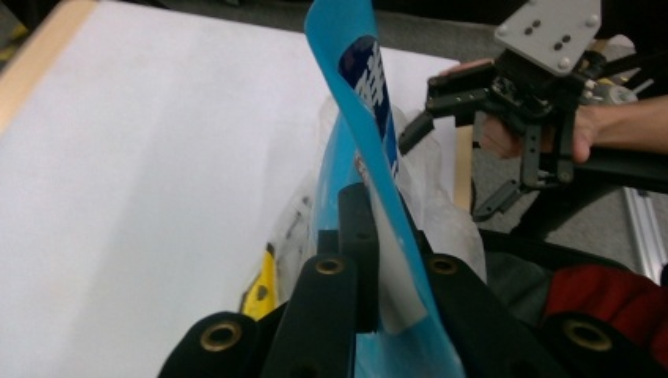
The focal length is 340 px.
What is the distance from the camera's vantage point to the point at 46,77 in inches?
16.05

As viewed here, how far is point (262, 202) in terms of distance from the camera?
0.358m

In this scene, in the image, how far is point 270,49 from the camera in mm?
447

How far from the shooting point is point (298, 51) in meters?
0.450

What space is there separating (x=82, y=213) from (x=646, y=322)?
57.8 centimetres

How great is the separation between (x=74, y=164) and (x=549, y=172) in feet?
1.493

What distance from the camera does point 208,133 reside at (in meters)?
0.389

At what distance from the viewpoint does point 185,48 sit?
0.440 m

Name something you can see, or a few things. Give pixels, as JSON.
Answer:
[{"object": "pouch", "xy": [371, 148]}]

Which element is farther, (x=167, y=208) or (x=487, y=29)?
(x=487, y=29)

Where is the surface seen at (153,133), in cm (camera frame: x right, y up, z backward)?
(-20.3, 6.3, -38.5)

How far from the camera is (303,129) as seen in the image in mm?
398

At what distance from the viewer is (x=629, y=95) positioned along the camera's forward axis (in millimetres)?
1094

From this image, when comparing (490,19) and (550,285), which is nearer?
(550,285)

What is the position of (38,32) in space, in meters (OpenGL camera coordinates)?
(-0.396, 0.210, -0.456)

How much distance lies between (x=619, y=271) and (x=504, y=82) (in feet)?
0.979

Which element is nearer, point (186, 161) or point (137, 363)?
point (137, 363)

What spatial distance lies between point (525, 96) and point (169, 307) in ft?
1.159
